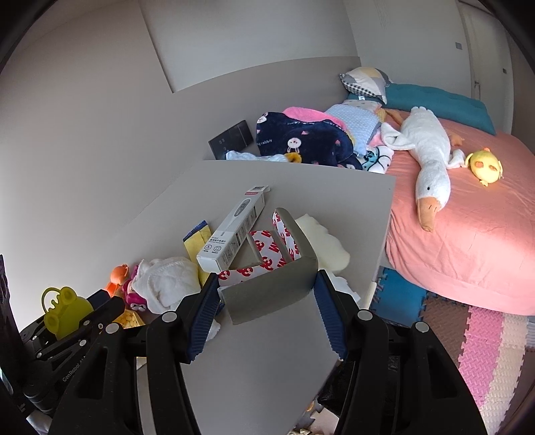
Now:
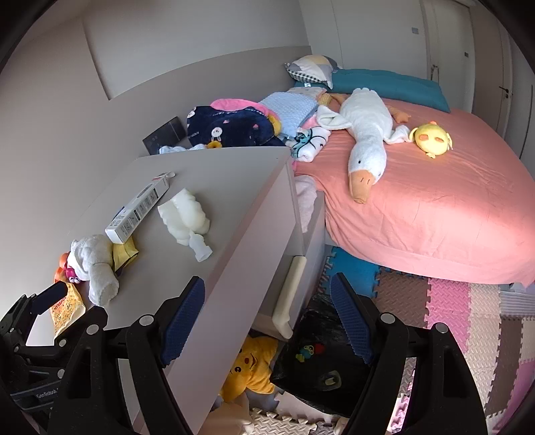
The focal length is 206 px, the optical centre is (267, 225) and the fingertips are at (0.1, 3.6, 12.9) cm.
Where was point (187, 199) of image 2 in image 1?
[321, 230]
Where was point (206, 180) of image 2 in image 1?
[316, 203]
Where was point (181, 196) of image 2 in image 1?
[311, 225]
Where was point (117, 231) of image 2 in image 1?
[218, 260]
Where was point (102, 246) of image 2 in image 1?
[190, 277]
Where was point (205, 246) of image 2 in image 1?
[352, 291]
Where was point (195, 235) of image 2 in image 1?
[336, 277]
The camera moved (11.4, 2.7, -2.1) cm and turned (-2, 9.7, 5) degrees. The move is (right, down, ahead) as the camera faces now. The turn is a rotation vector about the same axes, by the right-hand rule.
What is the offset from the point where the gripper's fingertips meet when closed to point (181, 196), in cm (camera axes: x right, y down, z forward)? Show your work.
Match in image 1: (311, 225)
Lens distortion: too large to triangulate
Depth by eye ~ 24.2 cm
Right of the camera ~ -10.9 cm
Down from the camera ~ -3.6 cm
Offset = (right, down, depth) - fingertips = (-10.9, -3.6, 24.2) - (0.1, 3.6, 12.9) = (-11.0, -7.2, 11.3) cm
If I closed now, would that point be between the fingertips? no
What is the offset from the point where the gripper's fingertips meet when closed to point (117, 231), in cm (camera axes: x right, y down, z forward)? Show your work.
Match in image 1: (218, 260)
Lens distortion: too large to triangulate
Depth by eye ~ 21.4 cm
Right of the camera ~ -19.5 cm
Down from the camera ~ 0.8 cm
Offset = (right, down, depth) - fingertips = (-19.5, 0.8, 21.4) - (0.1, 3.6, 12.9) = (-19.6, -2.8, 8.5) cm
If I closed now, would that point be between the fingertips? no
